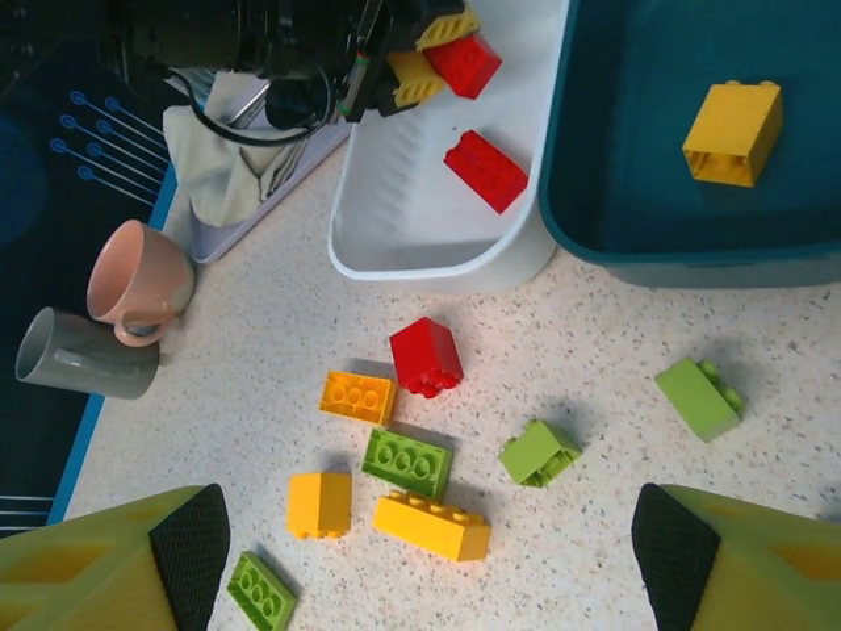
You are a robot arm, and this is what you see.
With respect to the yellow brick @ (444, 531), the green lego @ (711, 406) is positioned to the right in the frame.
If the robot picked up the green brick @ (415, 466), it would carry it to the green lego @ (711, 406) by moving it to the right in the frame.
Pushing the green lego @ (711, 406) to the green brick @ (415, 466) moves it, in depth from the camera, farther
